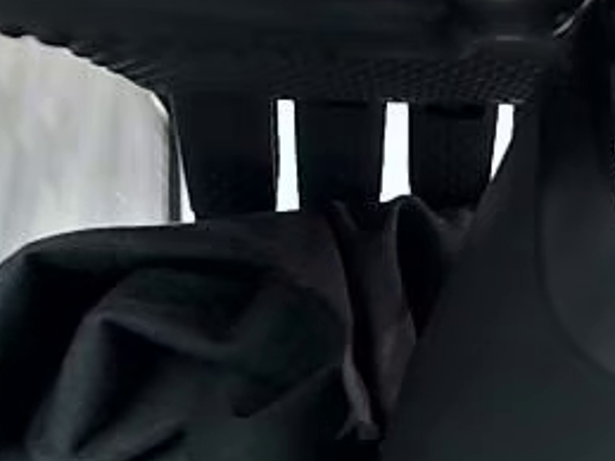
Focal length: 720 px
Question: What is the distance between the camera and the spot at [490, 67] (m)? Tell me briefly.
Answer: Looking through the camera, the spot at [490, 67] is about 0.071m away.

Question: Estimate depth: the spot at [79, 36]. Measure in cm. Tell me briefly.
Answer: The spot at [79, 36] has a depth from the camera of 6.7cm.

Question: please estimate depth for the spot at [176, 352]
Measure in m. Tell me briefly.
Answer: In camera coordinates, the spot at [176, 352] has a depth of 0.095m.

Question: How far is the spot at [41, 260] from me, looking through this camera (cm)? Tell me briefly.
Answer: The spot at [41, 260] lies at roughly 10.5cm from the camera.

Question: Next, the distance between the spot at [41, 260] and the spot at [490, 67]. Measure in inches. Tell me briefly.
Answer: Straight-line distance, the spot at [41, 260] to the spot at [490, 67]: 2.6in.

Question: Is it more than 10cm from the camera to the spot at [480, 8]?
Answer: No

